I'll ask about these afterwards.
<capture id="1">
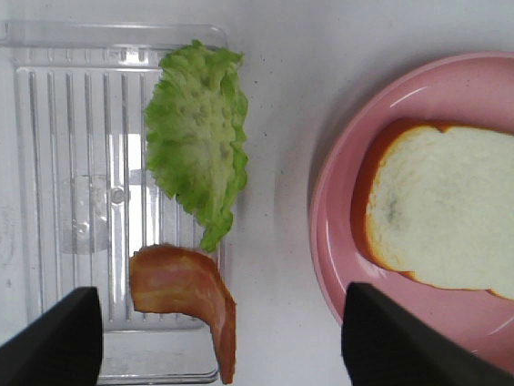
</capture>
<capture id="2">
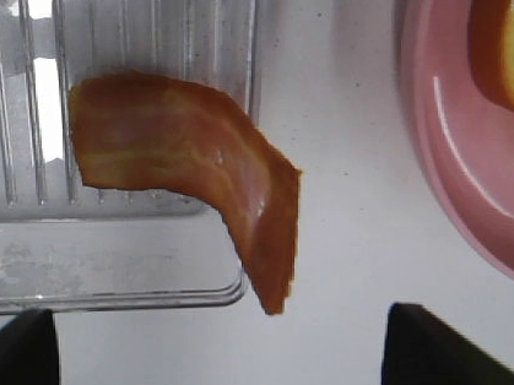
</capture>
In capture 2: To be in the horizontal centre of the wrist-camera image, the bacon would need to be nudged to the right.
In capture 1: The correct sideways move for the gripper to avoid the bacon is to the right.
